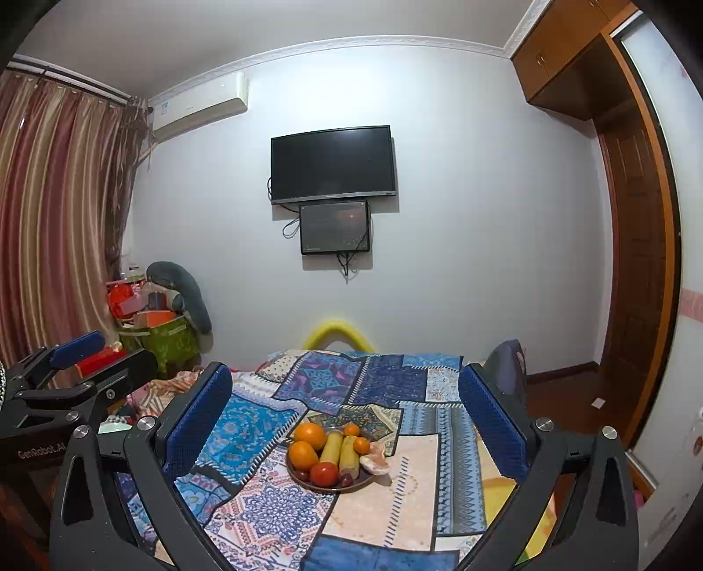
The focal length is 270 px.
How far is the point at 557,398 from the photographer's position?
131.5 cm

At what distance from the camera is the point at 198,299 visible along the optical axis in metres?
1.624

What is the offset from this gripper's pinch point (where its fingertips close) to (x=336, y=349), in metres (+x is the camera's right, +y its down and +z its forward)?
(-0.046, 0.324, 1.520)

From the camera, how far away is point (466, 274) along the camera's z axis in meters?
1.503

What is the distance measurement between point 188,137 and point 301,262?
135.8 cm

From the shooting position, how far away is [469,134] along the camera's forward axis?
53.66 inches

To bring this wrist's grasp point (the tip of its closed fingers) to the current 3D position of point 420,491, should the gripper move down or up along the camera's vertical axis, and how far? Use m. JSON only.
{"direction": "down", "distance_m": 0.315}

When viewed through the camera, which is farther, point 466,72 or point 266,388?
point 466,72

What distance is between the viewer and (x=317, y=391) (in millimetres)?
730

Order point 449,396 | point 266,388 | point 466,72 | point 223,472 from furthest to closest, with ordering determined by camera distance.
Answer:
1. point 466,72
2. point 266,388
3. point 449,396
4. point 223,472

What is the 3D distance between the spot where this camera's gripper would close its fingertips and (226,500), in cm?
42.8

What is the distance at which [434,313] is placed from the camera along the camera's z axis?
1.563m

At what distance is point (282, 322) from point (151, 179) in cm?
159.6

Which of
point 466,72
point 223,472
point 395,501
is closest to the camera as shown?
point 395,501

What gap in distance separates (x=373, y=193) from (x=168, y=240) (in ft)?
4.907

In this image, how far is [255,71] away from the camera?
143.0cm

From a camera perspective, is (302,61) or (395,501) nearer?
(395,501)

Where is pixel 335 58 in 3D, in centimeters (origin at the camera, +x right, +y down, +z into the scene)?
(-5.9, -161.0, 136.6)

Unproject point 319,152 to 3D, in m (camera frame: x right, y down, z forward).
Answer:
(-0.141, -0.805, 1.430)

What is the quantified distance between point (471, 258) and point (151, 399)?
69.98 inches

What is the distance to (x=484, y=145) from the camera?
53.61 inches

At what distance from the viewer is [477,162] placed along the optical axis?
1.388 m

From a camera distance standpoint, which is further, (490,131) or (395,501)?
(490,131)

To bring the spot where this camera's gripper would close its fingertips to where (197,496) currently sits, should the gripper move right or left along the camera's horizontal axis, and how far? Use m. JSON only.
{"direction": "left", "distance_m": 0.255}

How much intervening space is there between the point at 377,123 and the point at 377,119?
0.029 metres

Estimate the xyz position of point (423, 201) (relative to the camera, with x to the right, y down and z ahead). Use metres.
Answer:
(0.462, -0.517, 1.472)

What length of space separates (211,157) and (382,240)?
1311mm
